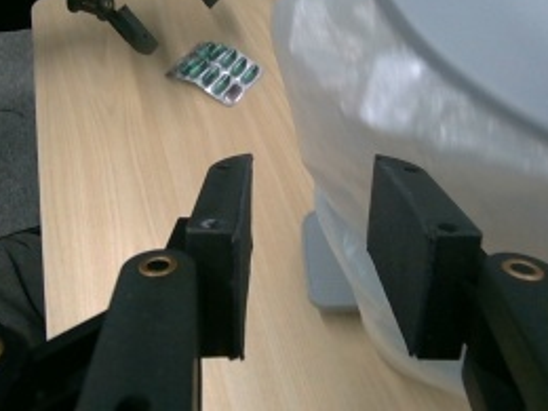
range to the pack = 0.426 m
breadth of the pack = 0.071 m
